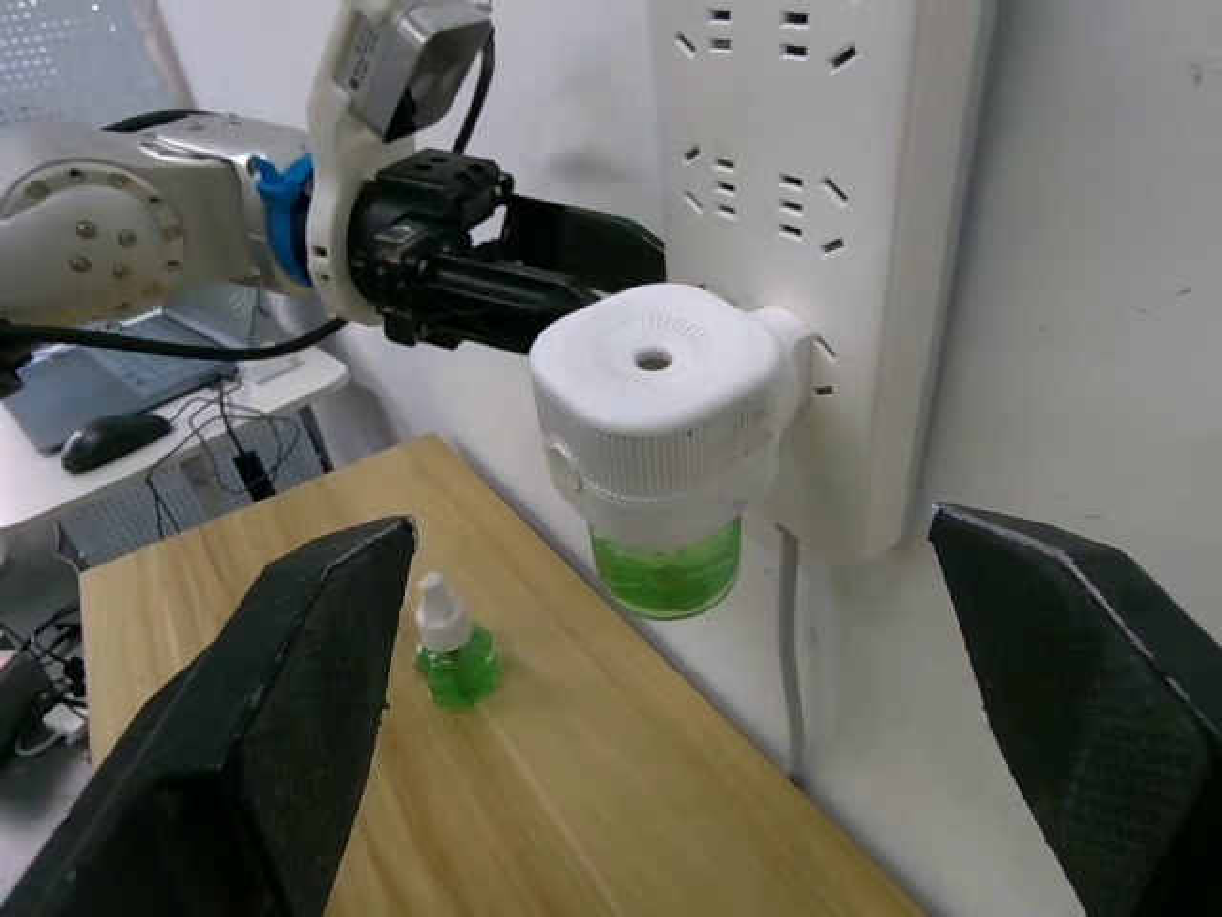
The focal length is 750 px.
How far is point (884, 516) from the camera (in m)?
0.20
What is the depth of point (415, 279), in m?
0.22
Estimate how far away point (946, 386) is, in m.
0.20
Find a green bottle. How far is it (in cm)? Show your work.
Position in the image: (455, 654)
Edge pixels: (420, 586), (476, 699)
Apparent size = √((476 - 420)² + (699 - 586)²) = 126 px
True size ≈ 7.0 cm
Distance = focal length × true size / apparent size = 750 × 7.0 / 126 = 41.7 cm
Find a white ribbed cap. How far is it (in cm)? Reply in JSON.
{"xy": [663, 409], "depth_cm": 14.3}
